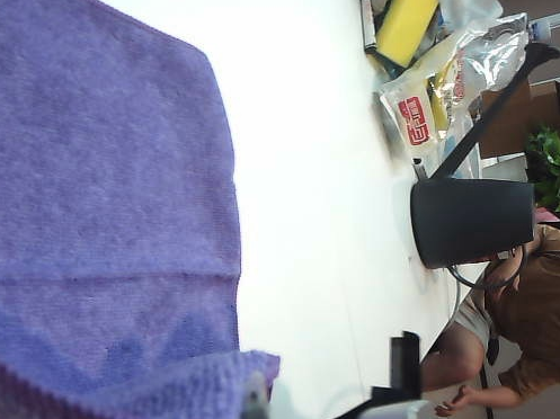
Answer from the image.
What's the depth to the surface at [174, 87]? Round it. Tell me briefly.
About 34 centimeters.
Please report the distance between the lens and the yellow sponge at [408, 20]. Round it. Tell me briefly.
Roughly 71 centimeters.
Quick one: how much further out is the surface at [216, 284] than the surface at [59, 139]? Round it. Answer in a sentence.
It's 9 centimeters farther away.
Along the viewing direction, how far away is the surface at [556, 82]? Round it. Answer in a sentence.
It's roughly 134 centimeters from the lens.
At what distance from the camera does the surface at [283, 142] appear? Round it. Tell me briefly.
46 centimeters.
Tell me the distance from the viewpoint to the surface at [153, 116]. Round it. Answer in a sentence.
That's 32 centimeters.
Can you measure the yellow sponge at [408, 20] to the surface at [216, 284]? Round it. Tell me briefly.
Approximately 53 centimeters.
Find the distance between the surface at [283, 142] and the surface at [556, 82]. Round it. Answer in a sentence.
My estimate is 117 centimeters.
